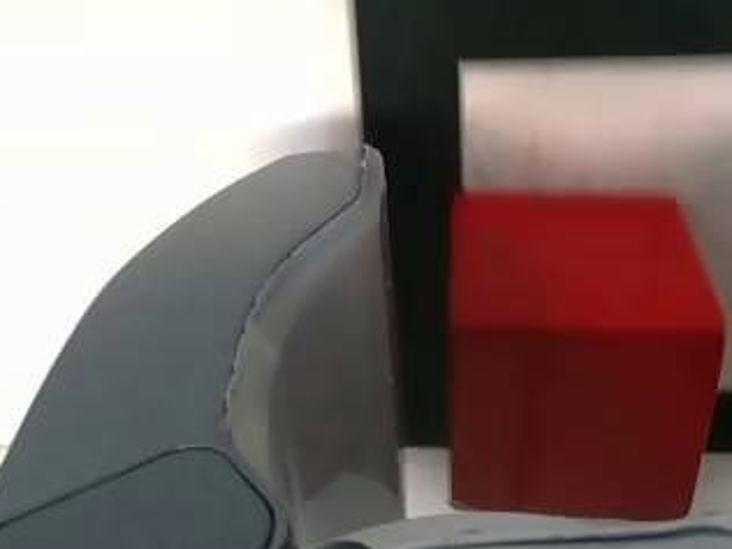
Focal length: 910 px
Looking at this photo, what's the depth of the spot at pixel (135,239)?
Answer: 17.7 cm.
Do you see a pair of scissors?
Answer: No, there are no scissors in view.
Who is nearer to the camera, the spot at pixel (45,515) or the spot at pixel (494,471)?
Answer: The spot at pixel (45,515).
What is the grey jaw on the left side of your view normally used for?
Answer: It is normally used for gripping and holding objects.
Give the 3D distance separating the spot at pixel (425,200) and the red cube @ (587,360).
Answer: 4.6 cm.
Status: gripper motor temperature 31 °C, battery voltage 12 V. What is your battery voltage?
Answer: My battery voltage is 12 V.
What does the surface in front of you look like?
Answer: It is a white surface with thick black bands on it.
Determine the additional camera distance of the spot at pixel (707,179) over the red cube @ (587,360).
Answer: 2.3 cm.
